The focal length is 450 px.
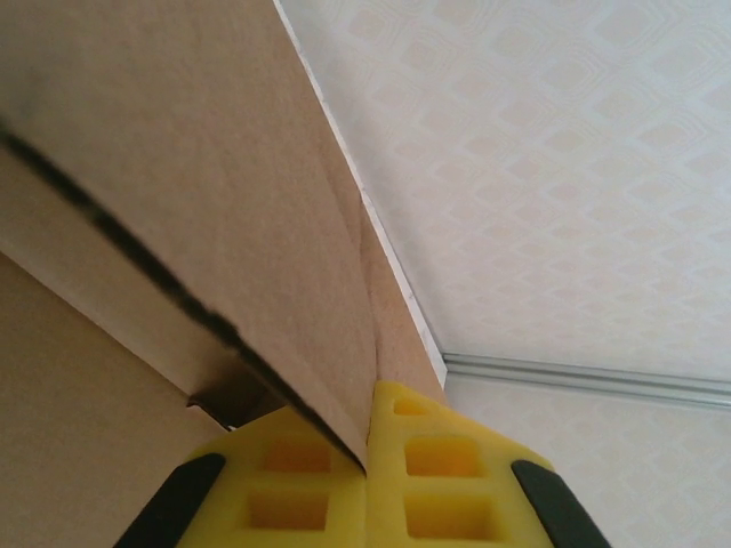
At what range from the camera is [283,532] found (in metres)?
0.050

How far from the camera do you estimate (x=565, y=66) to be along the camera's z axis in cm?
32.5

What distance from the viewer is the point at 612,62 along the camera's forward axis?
1.026 ft

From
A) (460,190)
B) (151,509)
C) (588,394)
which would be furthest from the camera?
(588,394)

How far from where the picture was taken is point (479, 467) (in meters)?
0.063

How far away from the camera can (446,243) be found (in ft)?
1.825

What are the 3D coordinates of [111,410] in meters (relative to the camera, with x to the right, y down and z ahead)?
(-0.114, 0.063, 0.200)

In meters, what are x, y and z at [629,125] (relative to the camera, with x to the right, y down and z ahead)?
(0.210, -0.116, 0.349)

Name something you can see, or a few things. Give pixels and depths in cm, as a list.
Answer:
- pale patterned wall (548, 171): 41.2 cm

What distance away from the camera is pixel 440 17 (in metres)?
0.322

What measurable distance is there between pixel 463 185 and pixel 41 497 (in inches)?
16.05

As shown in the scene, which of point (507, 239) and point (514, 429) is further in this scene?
point (514, 429)

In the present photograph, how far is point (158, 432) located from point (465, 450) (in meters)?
0.196

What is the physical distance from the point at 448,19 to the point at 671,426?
2.246 feet

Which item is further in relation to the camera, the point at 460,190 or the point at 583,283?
the point at 583,283

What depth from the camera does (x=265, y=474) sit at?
0.200ft

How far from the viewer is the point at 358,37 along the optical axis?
35.4 centimetres

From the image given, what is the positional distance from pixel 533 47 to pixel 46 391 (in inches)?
14.05
